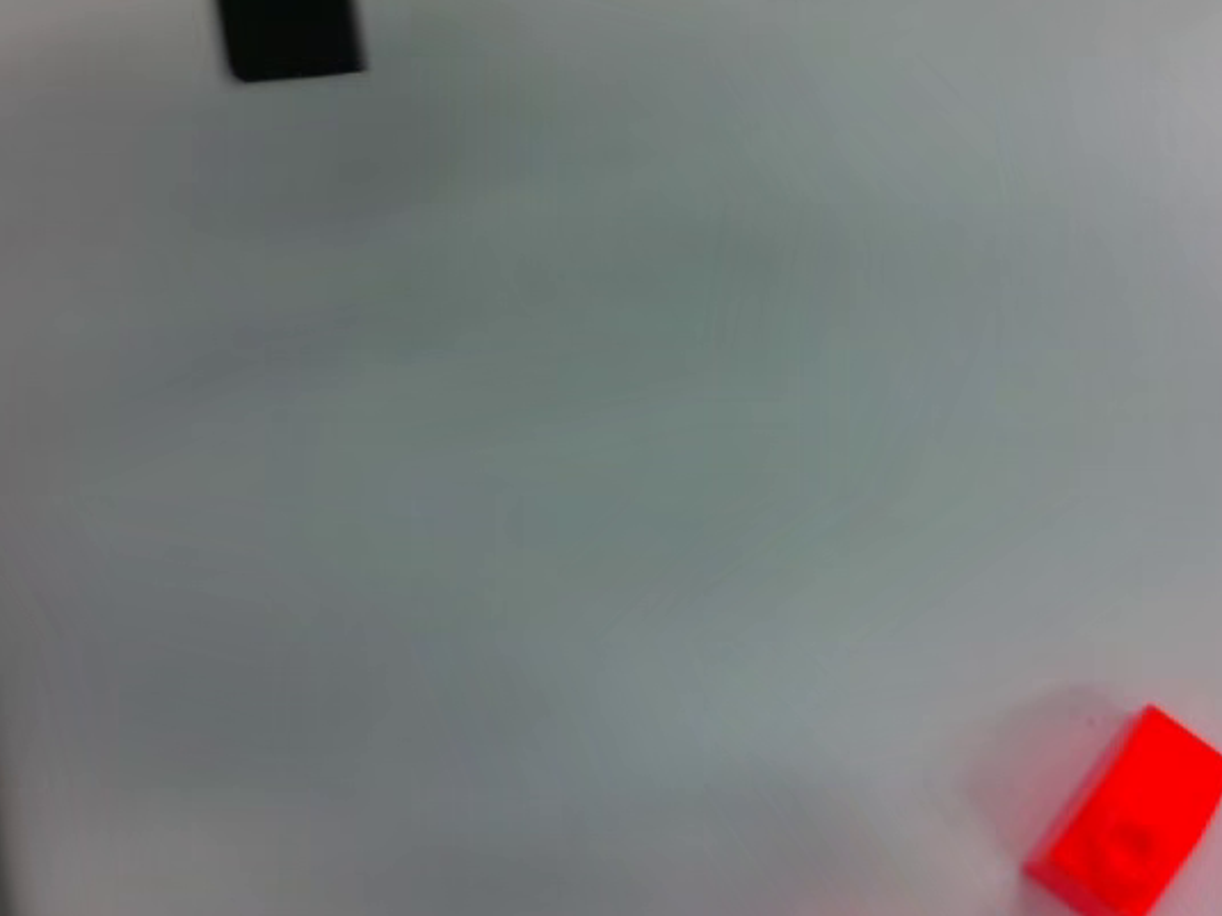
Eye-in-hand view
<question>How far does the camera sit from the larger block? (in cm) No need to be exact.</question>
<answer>20 cm</answer>
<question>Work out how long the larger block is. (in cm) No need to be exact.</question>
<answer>3 cm</answer>
